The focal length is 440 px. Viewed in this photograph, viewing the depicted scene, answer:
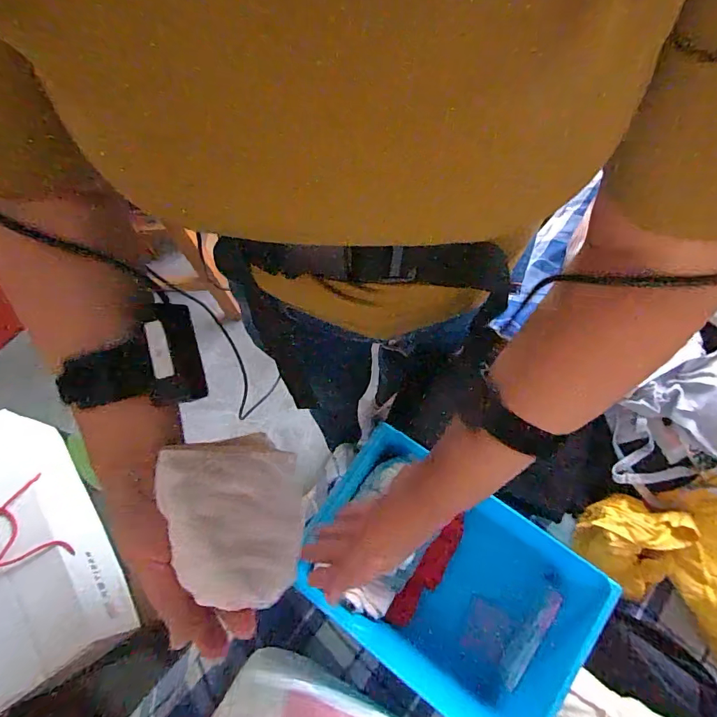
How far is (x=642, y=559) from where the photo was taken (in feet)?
1.703

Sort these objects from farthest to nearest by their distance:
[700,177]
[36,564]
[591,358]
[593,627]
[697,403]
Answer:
1. [36,564]
2. [697,403]
3. [593,627]
4. [591,358]
5. [700,177]

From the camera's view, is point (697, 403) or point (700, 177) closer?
point (700, 177)

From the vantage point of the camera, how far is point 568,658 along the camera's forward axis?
0.403 meters

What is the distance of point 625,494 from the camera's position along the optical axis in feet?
1.755

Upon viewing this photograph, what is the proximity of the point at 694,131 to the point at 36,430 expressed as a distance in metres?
0.982

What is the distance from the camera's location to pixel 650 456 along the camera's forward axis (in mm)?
536

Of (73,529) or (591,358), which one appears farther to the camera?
(73,529)

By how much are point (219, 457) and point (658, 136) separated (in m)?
0.327

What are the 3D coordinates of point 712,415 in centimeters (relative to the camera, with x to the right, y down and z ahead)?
(39.9, 6.4, 49.4)

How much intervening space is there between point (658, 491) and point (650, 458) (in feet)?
0.135

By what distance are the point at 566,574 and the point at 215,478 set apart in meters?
0.368

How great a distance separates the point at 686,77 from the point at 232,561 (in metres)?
0.369

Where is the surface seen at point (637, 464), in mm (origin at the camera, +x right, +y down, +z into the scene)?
(343, 131, 540)

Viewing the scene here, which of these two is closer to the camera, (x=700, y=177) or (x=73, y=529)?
(x=700, y=177)

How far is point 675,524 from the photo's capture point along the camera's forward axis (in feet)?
1.662

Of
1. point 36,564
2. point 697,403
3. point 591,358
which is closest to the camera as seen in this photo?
point 591,358

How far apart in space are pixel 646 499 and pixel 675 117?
0.471 metres

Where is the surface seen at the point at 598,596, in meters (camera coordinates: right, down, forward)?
(0.224, 0.223, 0.411)

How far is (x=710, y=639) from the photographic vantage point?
0.505 meters

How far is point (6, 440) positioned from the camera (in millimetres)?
776

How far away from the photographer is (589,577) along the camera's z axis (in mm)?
425

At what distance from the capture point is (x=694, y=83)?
222 mm
